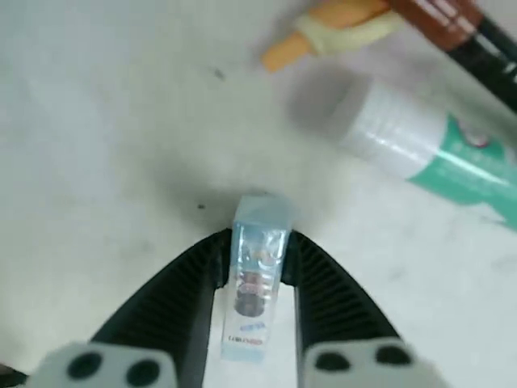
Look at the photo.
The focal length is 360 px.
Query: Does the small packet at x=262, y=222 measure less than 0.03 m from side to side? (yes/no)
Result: yes
